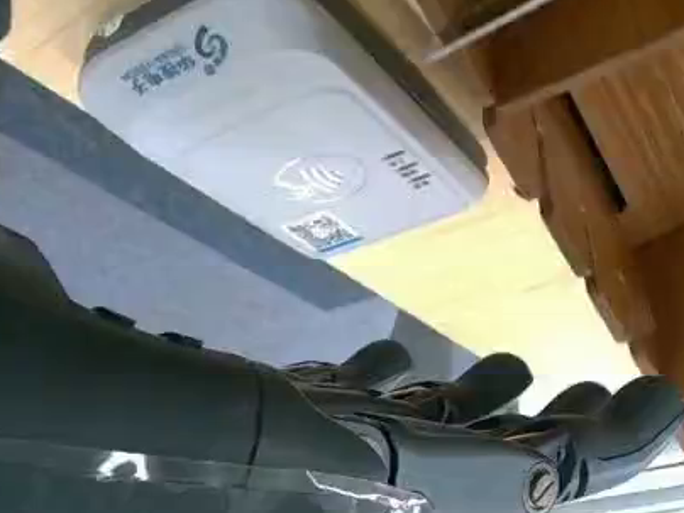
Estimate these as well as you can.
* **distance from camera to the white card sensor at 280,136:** 24 cm.
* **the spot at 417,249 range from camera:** 36 cm.
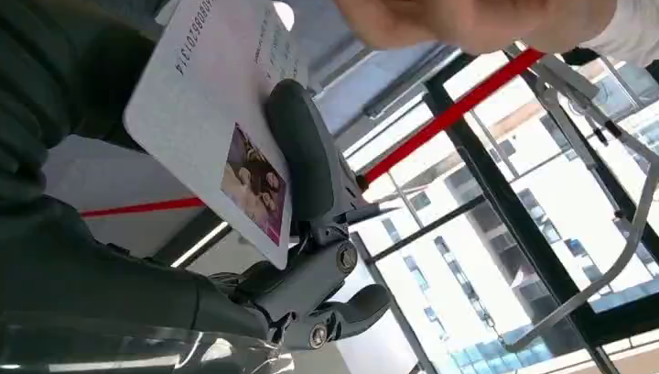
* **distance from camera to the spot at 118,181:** 235 cm.
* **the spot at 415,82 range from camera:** 335 cm.
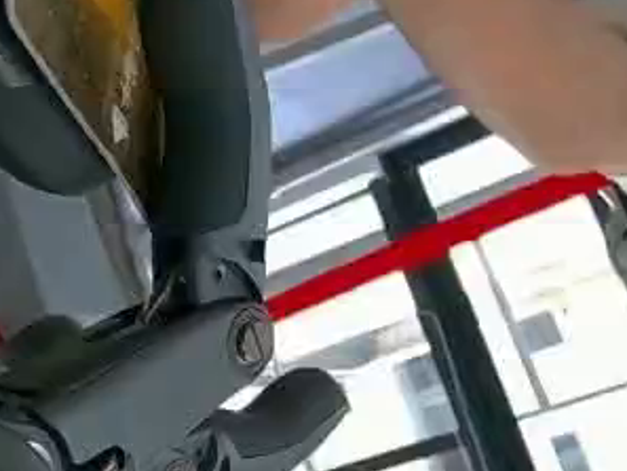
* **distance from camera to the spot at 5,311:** 122 cm.
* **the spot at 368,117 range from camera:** 347 cm.
